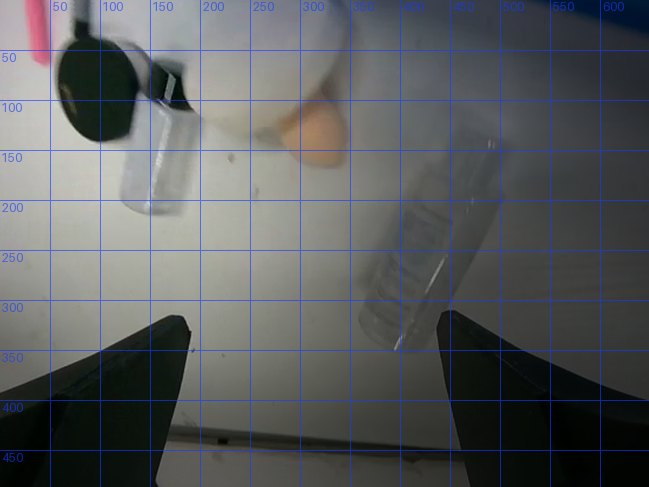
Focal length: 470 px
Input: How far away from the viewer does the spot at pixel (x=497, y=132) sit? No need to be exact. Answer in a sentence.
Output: The camera depth at the spot at pixel (x=497, y=132) is 0.22 m.
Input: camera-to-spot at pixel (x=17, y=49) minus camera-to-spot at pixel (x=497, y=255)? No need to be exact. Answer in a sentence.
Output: Along the optical axis, the spot at pixel (x=17, y=49) is offset behind the spot at pixel (x=497, y=255) by 0.10 m.
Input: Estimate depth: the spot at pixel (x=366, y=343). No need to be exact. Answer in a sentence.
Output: The spot at pixel (x=366, y=343) is at a depth of 0.29 m.
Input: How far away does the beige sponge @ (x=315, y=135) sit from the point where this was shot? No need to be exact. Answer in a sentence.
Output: The distance between the lens and the beige sponge @ (x=315, y=135) is 0.24 m.
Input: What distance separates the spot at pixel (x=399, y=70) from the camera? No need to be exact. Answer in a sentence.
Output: The distance between the lens and the spot at pixel (x=399, y=70) is 0.23 m.
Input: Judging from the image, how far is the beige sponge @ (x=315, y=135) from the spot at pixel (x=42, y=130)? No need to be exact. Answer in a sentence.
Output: Measured point to point, the beige sponge @ (x=315, y=135) and the spot at pixel (x=42, y=130) are 0.24 m apart.
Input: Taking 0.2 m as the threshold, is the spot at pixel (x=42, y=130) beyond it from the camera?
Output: yes
